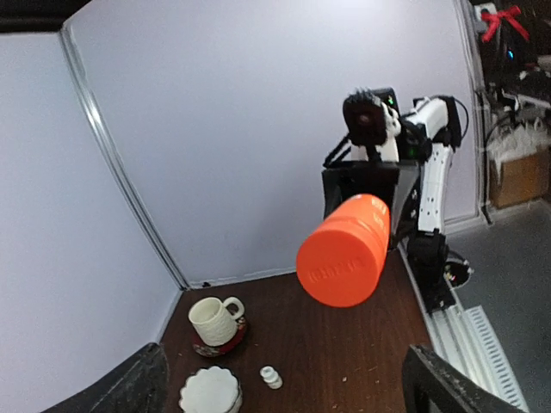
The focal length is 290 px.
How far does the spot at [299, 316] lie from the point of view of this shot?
67.7 centimeters.
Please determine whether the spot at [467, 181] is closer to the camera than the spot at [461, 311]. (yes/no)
No.
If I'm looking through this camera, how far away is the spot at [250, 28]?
58.3 centimeters.
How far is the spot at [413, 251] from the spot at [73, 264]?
78.4 centimeters.
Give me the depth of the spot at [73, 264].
57.3 centimeters.
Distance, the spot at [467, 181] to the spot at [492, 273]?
28.7 centimeters.
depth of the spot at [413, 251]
55.9 centimeters.
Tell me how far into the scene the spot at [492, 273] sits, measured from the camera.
55.1 centimeters.
